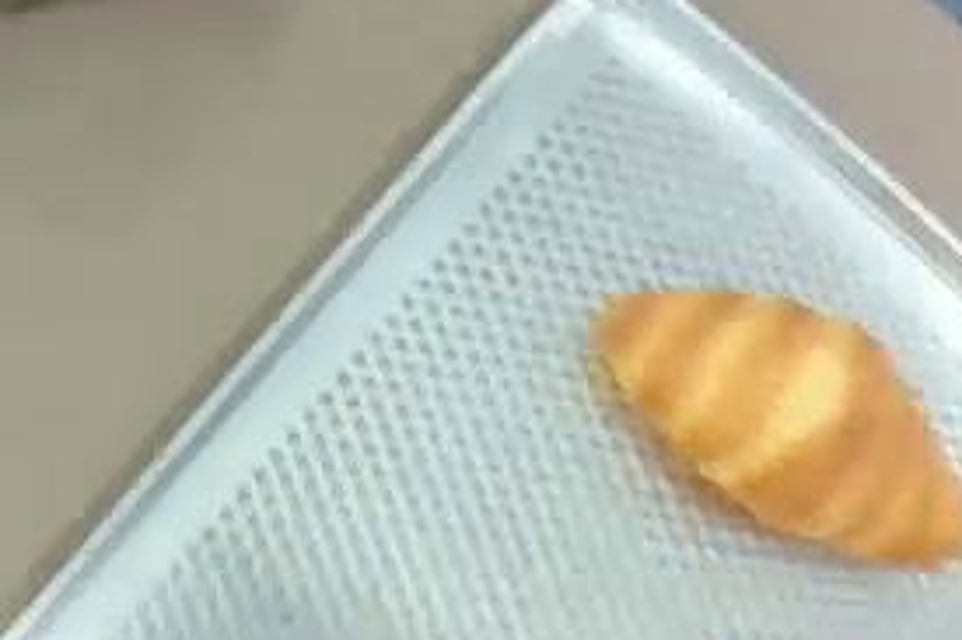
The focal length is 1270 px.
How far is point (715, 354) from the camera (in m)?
0.378
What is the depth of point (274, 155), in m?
0.413
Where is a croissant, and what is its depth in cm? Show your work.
Location: (771, 396)
Edges: (722, 493), (873, 342)
Size in the image = √((873 − 722)² + (493 − 342)²) = 214 px
Actual size ≈ 6.7 cm
Depth = focal length × actual size ÷ size in the image = 1270 × 6.7 ÷ 214 = 39.8 cm
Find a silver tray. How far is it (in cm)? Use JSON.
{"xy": [407, 519], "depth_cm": 39.9}
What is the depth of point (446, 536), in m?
0.400
